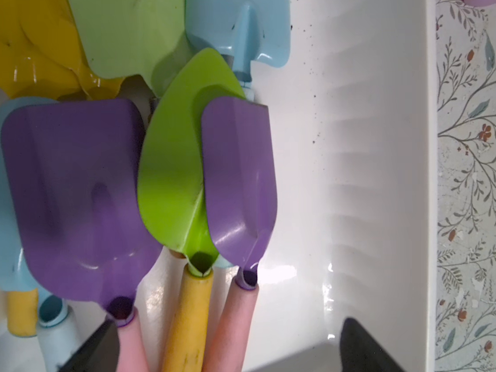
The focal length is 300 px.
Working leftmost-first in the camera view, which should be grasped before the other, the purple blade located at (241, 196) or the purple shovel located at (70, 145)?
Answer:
the purple shovel
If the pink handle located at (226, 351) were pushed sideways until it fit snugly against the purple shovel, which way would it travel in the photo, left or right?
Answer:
left
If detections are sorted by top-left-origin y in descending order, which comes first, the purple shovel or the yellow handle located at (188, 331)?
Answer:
the yellow handle
